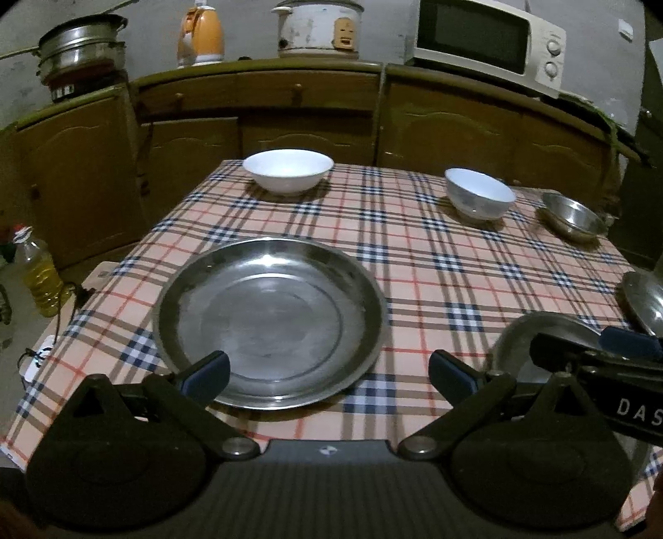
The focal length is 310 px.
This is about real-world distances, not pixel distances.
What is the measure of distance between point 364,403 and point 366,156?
72.6 cm

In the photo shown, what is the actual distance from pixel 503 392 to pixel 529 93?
1.012m

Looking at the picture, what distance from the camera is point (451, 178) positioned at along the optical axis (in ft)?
1.485

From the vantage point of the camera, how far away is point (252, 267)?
0.344m

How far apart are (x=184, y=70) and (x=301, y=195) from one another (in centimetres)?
62.8

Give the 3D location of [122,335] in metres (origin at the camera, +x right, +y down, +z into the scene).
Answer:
(-0.201, 0.051, 0.247)

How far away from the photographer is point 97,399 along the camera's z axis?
0.228ft

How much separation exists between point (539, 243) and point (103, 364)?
2.139 ft

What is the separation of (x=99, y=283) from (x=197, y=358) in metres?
0.432

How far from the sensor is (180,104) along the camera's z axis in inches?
29.08

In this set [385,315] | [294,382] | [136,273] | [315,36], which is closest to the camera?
[294,382]

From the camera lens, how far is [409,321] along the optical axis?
1.012ft

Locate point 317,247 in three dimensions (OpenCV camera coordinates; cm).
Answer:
(-1.6, -3.9, 35.0)

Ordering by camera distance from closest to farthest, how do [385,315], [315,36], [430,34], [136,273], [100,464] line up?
1. [100,464]
2. [385,315]
3. [136,273]
4. [430,34]
5. [315,36]

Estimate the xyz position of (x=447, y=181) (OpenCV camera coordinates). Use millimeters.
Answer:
(194, -167, 469)

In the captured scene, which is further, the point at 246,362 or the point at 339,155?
the point at 339,155

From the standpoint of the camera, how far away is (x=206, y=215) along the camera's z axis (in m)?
0.437

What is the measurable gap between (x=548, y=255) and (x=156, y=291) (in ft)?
1.912

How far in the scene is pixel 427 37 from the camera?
0.620 metres

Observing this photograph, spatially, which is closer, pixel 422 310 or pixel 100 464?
pixel 100 464

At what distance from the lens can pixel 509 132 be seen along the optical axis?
2.214ft

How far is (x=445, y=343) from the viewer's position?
286 mm

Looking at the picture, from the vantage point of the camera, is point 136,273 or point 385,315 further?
point 136,273
